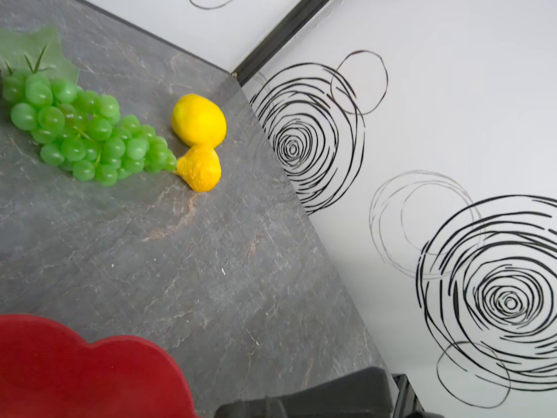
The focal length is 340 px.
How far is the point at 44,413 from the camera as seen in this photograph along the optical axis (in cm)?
18.4

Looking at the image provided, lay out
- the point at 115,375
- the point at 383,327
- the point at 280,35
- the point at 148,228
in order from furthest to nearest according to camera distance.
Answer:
the point at 280,35 > the point at 383,327 > the point at 148,228 > the point at 115,375

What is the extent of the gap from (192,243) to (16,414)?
0.229 m

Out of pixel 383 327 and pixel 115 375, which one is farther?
pixel 383 327

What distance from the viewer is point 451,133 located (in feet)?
2.124

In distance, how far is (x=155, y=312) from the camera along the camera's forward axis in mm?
299

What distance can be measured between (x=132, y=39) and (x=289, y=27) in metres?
0.379

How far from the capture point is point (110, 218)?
1.018 ft

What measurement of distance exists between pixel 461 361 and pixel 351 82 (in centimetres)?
56.3

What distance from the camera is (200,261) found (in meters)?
0.381

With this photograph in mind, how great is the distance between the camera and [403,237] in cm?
69.1

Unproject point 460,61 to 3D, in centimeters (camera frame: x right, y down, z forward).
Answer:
(32.7, -24.7, 63.8)

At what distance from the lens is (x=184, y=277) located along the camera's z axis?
350 mm

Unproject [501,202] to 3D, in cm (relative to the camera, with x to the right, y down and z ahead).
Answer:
(39.2, -0.9, 61.8)

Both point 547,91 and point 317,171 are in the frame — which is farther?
point 317,171

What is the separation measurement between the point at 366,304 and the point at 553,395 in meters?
0.332

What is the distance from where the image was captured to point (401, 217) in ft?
2.272

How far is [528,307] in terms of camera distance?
606 millimetres

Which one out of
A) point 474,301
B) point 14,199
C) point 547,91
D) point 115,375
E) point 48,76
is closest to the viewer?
point 115,375

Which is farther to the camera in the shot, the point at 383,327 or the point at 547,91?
the point at 383,327

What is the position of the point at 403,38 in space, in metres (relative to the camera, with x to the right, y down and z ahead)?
(0.240, -0.308, 0.679)

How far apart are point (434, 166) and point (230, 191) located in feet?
1.324

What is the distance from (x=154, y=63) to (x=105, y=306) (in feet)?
1.257
